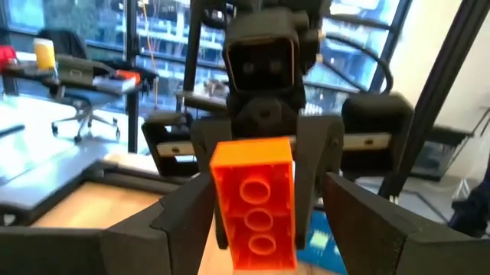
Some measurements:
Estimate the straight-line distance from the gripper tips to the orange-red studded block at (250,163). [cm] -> 1.4 cm
